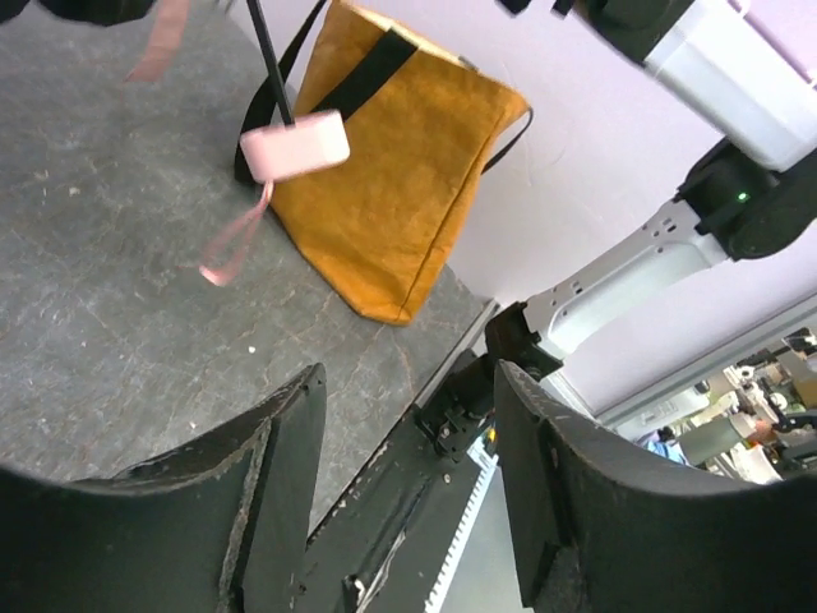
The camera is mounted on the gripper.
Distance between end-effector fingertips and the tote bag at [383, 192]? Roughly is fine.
44 cm.

